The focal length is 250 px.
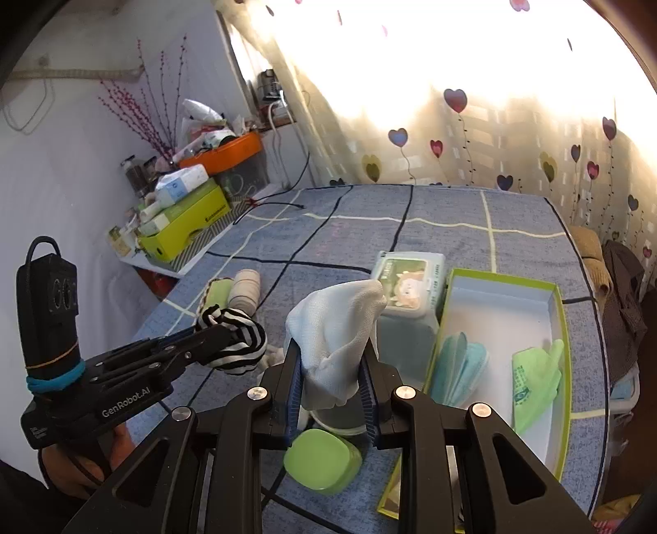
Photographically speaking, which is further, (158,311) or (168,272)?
(168,272)

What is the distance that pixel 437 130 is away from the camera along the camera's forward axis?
1.653ft

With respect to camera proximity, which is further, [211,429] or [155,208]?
[155,208]

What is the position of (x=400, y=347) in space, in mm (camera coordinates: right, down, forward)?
(66, 61, 216)

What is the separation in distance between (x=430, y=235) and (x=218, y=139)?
2.190 feet

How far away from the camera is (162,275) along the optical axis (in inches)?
39.35

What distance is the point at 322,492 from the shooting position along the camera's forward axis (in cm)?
14.0

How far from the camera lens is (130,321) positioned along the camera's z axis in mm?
972

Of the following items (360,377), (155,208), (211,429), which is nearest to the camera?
(211,429)

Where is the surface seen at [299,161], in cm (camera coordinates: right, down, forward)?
(-9.3, -39.4, 77.6)

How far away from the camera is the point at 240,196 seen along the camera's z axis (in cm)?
77.2

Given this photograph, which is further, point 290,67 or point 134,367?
point 290,67

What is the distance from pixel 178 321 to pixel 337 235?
1.139ft

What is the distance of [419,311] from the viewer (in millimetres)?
217

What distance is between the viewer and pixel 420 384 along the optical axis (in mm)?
202

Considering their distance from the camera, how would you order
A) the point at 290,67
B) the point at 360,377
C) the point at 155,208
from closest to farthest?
the point at 360,377 < the point at 290,67 < the point at 155,208

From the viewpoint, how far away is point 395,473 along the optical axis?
152mm

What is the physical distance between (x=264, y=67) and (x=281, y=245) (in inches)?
26.58

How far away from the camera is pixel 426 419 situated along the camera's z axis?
0.06 m

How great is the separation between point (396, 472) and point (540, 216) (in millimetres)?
501

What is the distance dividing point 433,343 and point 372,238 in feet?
0.87

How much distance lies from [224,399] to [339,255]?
0.932 feet

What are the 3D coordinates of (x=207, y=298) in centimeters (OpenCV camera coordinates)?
(-19.6, 3.0, 38.2)
